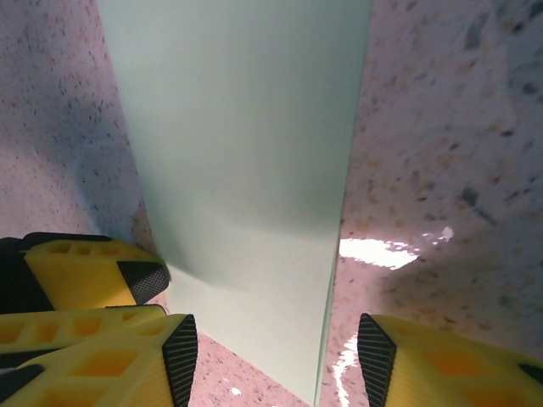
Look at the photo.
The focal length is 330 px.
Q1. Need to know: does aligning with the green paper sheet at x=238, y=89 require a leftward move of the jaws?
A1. yes

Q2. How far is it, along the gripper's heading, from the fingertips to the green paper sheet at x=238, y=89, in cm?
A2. 3.4 centimetres

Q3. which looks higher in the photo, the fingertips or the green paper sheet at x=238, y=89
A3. the green paper sheet at x=238, y=89

